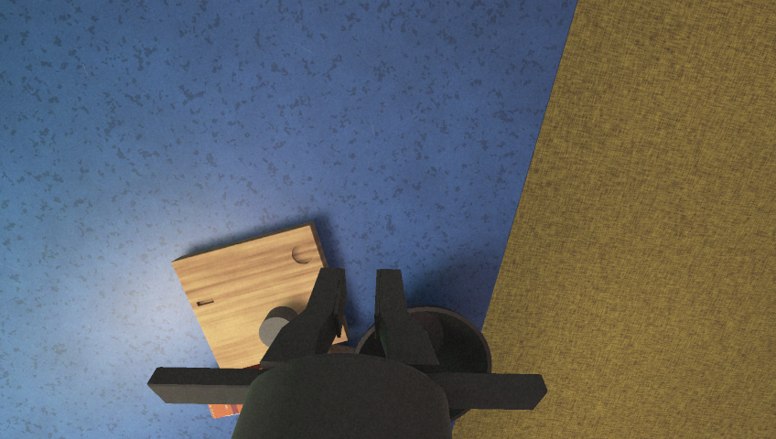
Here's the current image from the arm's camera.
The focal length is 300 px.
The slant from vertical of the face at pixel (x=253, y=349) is 90 deg.
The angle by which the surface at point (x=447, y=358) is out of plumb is 36 deg.
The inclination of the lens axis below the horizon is 77 deg.
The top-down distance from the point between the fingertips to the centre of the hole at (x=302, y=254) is 7cm.
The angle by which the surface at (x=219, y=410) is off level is 0 deg.
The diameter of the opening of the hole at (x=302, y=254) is 2cm.
